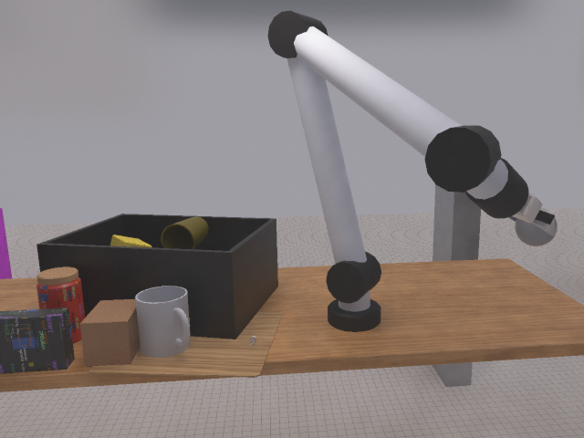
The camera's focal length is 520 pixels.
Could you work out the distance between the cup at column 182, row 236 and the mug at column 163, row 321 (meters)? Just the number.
0.338
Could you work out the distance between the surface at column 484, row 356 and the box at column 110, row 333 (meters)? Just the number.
0.657
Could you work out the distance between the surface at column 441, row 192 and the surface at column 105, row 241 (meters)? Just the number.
1.381
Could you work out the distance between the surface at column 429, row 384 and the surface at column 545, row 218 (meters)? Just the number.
1.600
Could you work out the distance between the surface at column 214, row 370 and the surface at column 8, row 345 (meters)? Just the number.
0.341
